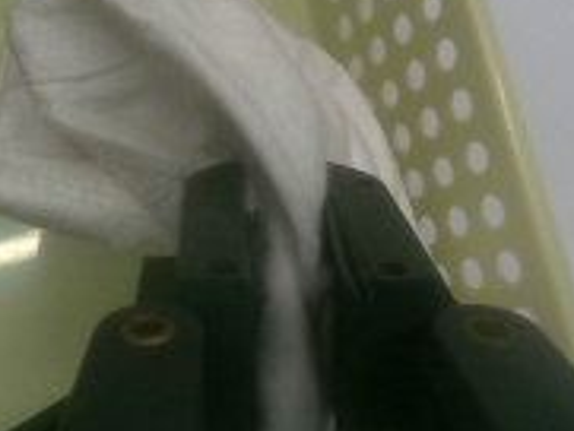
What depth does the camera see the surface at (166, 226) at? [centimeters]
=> approximately 12.4 cm
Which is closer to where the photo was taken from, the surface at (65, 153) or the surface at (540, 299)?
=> the surface at (65, 153)
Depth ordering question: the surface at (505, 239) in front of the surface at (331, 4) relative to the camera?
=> yes
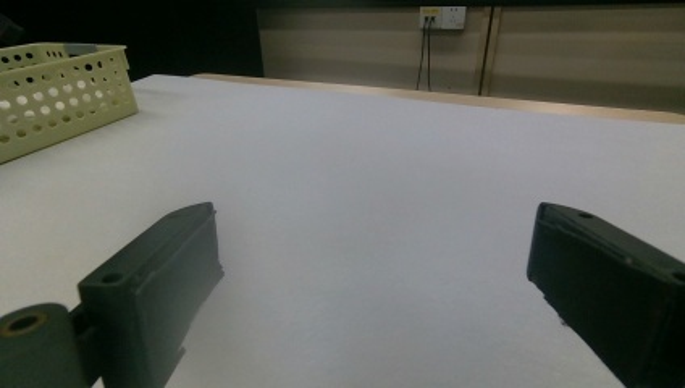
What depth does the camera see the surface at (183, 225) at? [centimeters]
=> approximately 7.7 cm
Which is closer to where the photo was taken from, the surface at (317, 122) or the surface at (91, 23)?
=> the surface at (317, 122)
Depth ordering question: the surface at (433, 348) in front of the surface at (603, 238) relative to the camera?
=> no
